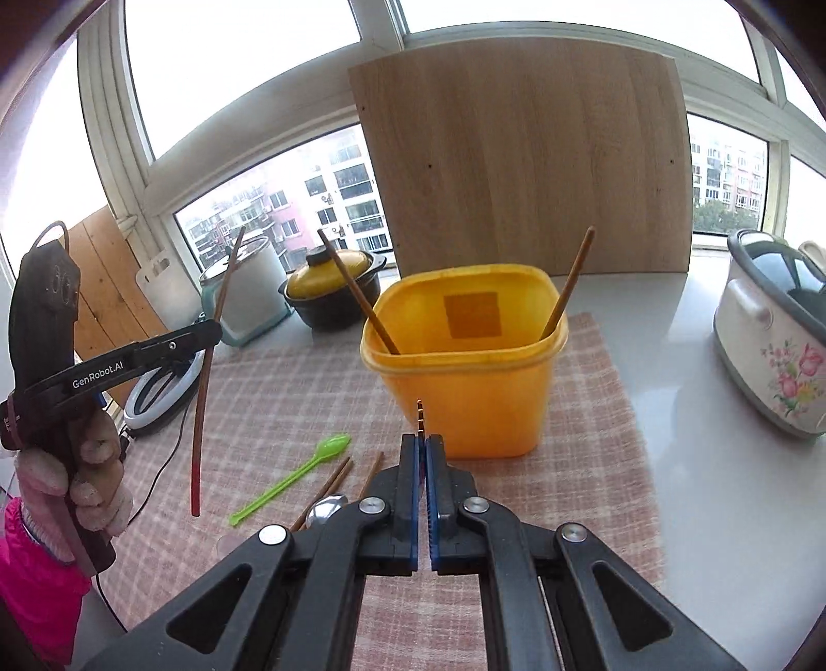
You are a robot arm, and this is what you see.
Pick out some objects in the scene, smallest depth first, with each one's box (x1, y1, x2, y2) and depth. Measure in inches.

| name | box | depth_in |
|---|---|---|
| metal spoon | [305, 494, 348, 529] | 10.7 |
| yellow plastic bin | [360, 264, 568, 458] | 12.2 |
| green plastic spoon | [229, 434, 351, 526] | 13.0 |
| wooden board | [349, 38, 692, 275] | 15.3 |
| checkered tablecloth | [101, 314, 663, 671] | 15.9 |
| white rice cooker | [200, 235, 292, 347] | 21.1 |
| white cutting board | [136, 251, 202, 330] | 24.5 |

